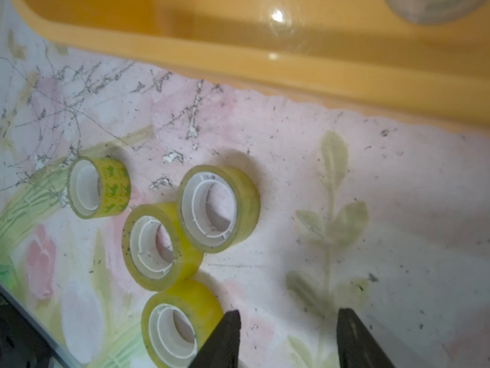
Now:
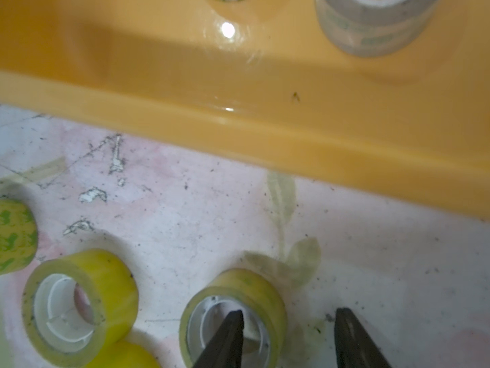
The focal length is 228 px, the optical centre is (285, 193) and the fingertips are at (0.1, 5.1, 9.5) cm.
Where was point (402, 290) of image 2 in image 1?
[450, 258]
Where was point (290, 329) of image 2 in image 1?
[334, 284]
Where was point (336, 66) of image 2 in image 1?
[396, 35]
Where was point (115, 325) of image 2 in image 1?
[187, 263]
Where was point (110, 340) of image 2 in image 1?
[182, 275]
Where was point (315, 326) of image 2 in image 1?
[358, 284]
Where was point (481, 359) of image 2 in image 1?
out of view
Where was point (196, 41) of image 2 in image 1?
[264, 20]
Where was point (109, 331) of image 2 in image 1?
[183, 267]
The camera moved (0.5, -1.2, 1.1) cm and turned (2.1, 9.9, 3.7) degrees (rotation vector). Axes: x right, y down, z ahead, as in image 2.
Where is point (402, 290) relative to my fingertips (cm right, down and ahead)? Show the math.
Same point in image 1: (450, 258)
Lens distortion: small
Corrected for the turn = (450, 258) rotated by (-2.1, -9.9, -3.7) degrees = (401, 251)
Parallax in y = 251 - 290 = -39 px
Pixels from centre = 251 - 193 = 58 px
Depth = (focal length × move down - pixels from centre × move ahead) / parallax = (228 × (-1.2) - 58 × 1.1) / (-39) = (-273.6 - 63.8) / (-39) = -337.4 / (-39) = 8.7 cm
Right of the camera ≈ 4.5 cm
Down from the camera ≈ 3.5 cm
Offset = (right, down, depth) - fingertips = (4.5, 3.5, 8.7) - (0.1, 5.1, 9.5) = (4.4, -1.6, -0.8) cm
Between the fingers? no
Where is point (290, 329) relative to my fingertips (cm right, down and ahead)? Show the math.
Same point in image 1: (334, 284)
Lens distortion: small
Corrected for the turn = (334, 284) rotated by (-2.1, -9.9, -3.7) degrees = (300, 289)
Parallax in y = 289 - 329 = -40 px
Pixels from centre = 289 - 193 = 96 px
Depth = (focal length × move down - pixels from centre × move ahead) / parallax = (228 × (-1.2) - 96 × 1.1) / (-40) = (-273.6 - 105.6) / (-40) = -379.2 / (-40) = 9.5 cm
Right of the camera ≈ 0.2 cm
Down from the camera ≈ 5.3 cm
Offset = (right, down, depth) - fingertips = (0.2, 5.3, 9.5) - (0.1, 5.1, 9.5) = (0.1, 0.2, 0.0) cm
Between the fingers? yes
